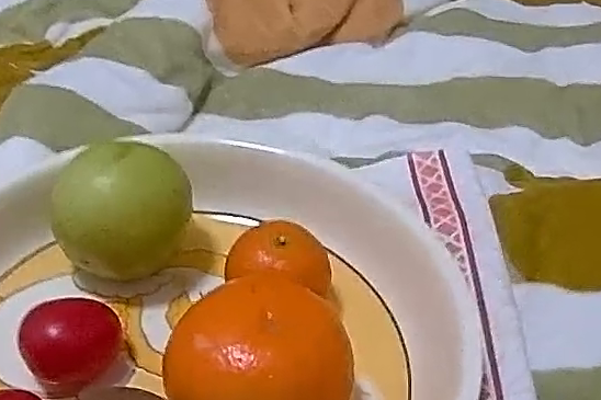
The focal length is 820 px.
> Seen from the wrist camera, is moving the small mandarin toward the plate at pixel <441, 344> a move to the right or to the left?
right
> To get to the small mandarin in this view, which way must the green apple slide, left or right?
right
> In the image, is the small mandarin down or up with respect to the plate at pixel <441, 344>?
up
